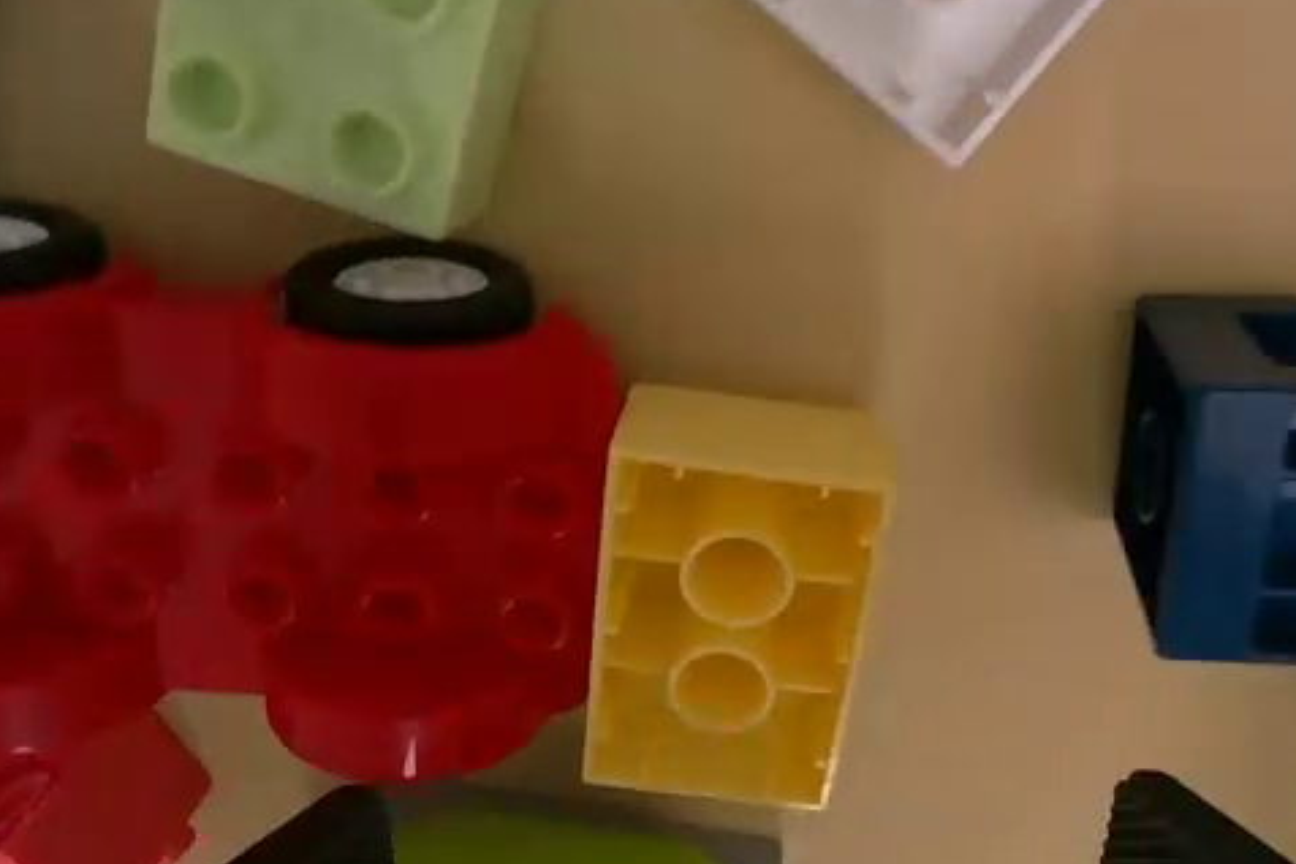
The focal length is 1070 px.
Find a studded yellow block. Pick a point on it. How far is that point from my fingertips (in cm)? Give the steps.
Where the fingertips would meet: at (751, 838), depth: about 9.5 cm
Studded yellow block: at (743, 523), depth: about 12.0 cm
Ahead = object depth - fingertip depth = 12.0 - 9.5 = 2.5 cm
Right of the fingertips: about -0.1 cm
Down from the fingertips: about -2.7 cm
Straight-line distance = sqrt(ahead^2 + right^2 + down^2) = sqrt(2.5^2 + (-0.1)^2 + (-2.7)^2) = 3.7 cm
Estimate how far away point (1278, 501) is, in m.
0.105
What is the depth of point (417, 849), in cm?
14.1
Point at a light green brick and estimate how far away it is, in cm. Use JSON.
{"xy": [346, 28], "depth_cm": 10.1}
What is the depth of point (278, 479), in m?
0.120
